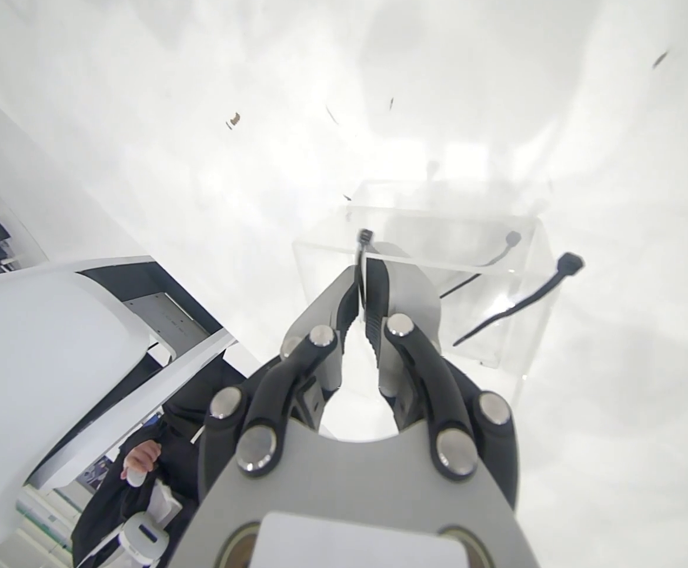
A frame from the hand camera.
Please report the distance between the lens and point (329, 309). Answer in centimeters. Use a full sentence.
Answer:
Point (329, 309) has a depth from the camera of 9.7cm.
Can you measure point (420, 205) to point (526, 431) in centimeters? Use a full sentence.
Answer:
Measured point to point, point (420, 205) and point (526, 431) are 14.8cm apart.
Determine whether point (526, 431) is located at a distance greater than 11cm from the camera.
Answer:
yes
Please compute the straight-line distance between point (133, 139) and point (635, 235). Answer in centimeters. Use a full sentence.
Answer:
The distance from point (133, 139) to point (635, 235) is 28.3cm.
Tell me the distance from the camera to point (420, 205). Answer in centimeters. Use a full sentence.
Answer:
Seen from the camera, point (420, 205) lies at a depth of 11.4cm.
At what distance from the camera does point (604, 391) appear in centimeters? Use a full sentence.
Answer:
The distance from the camera to point (604, 391) comes out to 12.0cm.
